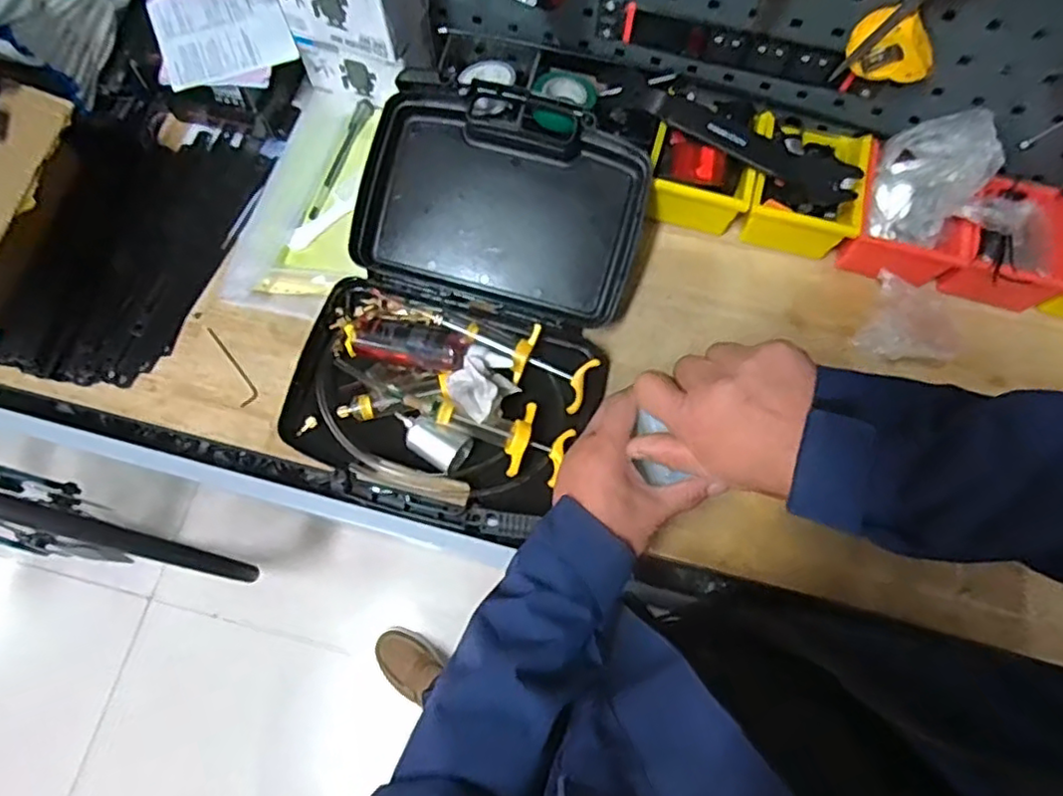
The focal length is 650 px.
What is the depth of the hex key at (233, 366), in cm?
63.6
